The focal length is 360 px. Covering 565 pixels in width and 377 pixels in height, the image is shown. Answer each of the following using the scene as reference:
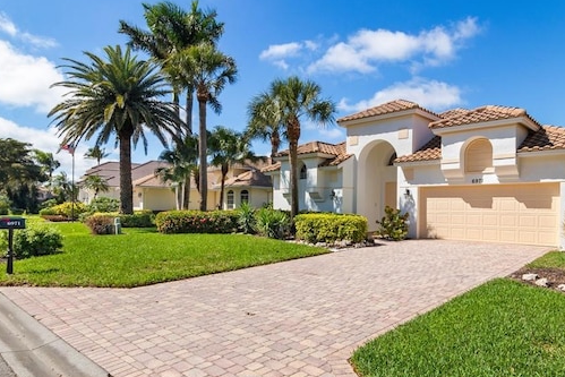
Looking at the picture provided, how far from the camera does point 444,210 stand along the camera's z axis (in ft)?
56.6

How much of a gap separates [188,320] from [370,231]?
16226 mm

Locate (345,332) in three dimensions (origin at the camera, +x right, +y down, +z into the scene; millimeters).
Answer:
(930, 2102, 5145)

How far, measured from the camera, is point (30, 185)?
5351 centimetres

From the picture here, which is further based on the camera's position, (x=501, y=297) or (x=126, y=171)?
(x=126, y=171)

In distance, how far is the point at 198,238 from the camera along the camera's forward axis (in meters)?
16.4

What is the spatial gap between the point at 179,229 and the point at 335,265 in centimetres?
1147

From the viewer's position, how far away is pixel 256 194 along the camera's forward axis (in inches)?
1461

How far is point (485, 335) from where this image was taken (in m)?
4.62

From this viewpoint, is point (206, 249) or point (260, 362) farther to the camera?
point (206, 249)

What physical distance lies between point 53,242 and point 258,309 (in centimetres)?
943

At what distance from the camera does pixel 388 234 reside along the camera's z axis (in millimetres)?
17688

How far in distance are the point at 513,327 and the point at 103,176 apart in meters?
51.3

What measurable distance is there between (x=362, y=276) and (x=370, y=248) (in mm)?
5640

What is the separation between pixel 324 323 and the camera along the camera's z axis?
5.55 m

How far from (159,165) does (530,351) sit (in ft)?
168

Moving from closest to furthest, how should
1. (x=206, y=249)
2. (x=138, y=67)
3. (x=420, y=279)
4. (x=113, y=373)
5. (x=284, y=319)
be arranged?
(x=113, y=373)
(x=284, y=319)
(x=420, y=279)
(x=206, y=249)
(x=138, y=67)

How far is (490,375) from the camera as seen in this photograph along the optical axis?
3564mm

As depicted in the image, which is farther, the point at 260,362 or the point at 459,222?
the point at 459,222

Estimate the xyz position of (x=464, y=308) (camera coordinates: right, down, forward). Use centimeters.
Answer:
(307, 202, 585)

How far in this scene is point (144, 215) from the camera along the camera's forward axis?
24.8 m

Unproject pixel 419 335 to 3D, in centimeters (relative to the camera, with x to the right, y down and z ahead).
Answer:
(186, 200, 473)

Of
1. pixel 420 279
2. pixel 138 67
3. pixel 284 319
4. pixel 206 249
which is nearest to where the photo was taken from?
pixel 284 319
